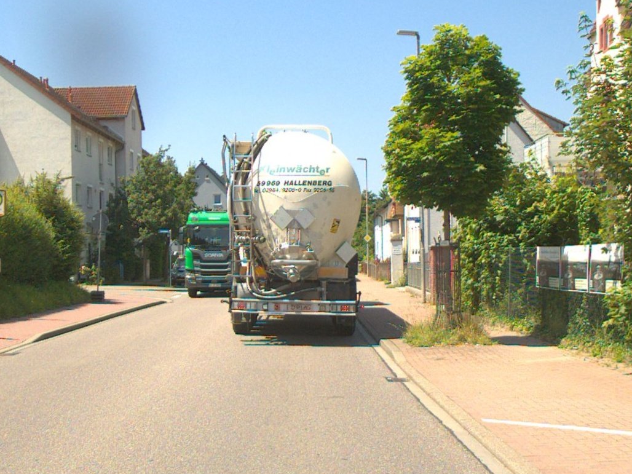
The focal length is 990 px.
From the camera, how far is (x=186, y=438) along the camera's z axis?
862 centimetres

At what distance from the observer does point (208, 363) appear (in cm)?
1495

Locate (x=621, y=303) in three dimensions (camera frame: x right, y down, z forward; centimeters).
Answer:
(425, 89, 1399)

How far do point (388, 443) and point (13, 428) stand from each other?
3.47m

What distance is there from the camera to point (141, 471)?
7.17 meters

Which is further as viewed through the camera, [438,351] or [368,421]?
[438,351]

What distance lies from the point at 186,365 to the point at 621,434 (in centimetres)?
729

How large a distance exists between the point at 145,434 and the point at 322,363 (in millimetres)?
6497

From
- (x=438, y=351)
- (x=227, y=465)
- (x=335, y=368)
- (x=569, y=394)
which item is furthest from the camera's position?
(x=438, y=351)

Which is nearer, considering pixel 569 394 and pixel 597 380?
pixel 569 394

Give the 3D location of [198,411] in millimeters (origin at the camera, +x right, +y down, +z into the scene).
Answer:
(-1194, 1690, 9996)

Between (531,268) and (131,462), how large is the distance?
15085 mm

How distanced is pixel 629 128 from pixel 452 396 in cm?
504

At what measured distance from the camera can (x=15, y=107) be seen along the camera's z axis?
50.2m

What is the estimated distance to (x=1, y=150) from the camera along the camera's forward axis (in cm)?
5017

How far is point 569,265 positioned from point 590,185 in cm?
133

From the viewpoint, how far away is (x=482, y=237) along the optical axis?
22.2 meters

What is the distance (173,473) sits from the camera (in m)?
7.12

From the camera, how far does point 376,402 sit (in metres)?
11.0

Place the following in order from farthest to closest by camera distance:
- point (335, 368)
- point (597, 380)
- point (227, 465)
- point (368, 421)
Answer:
point (335, 368) → point (597, 380) → point (368, 421) → point (227, 465)

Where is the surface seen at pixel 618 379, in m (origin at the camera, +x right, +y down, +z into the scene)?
(3.60, 1.61, 11.95)

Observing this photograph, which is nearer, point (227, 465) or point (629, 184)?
point (227, 465)

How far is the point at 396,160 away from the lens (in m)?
17.4
